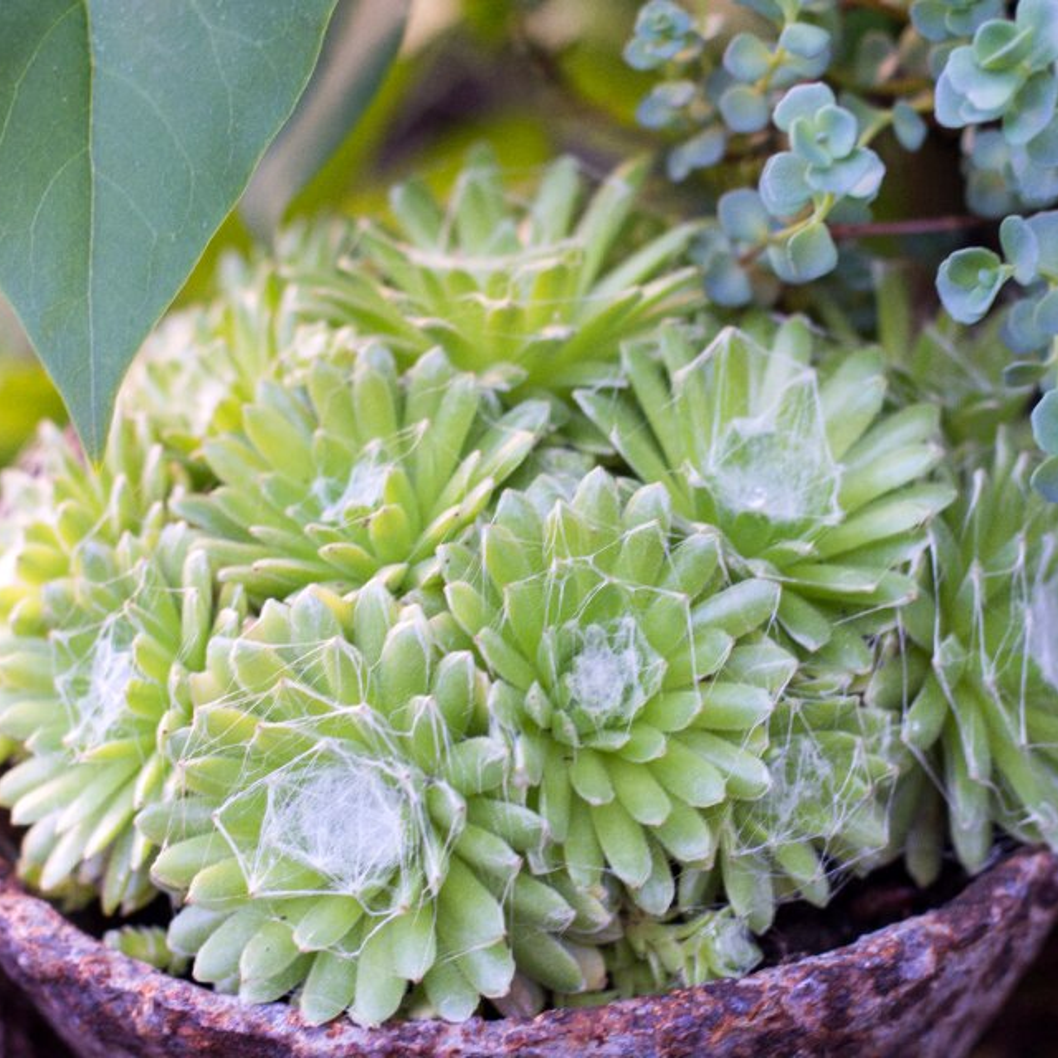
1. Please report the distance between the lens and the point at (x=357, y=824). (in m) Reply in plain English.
It's roughly 0.209 metres from the lens.
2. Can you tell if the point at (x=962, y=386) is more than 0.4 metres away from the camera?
no
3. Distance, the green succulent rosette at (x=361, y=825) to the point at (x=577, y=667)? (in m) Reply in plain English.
I'd say 0.025 metres.
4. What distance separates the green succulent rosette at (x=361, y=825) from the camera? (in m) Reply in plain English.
It's about 0.209 metres away.
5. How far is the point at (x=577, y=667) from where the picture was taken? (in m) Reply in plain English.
Its depth is about 0.213 metres.
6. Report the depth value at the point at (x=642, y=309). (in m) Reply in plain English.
I'd estimate 0.242 metres.
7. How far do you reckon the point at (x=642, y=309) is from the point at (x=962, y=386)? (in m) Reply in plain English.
It's about 0.039 metres.
